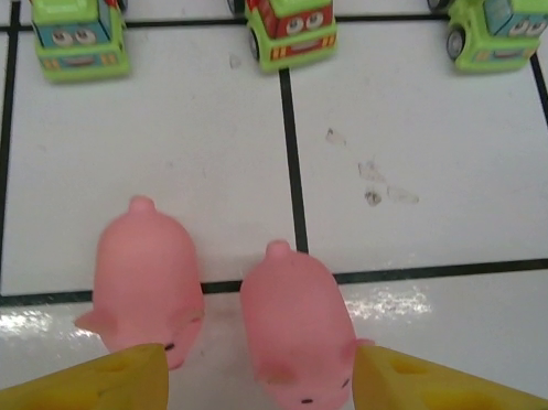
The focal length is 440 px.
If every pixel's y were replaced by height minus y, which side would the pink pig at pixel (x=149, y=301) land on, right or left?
Left.
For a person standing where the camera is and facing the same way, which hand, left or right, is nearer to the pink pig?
Left.
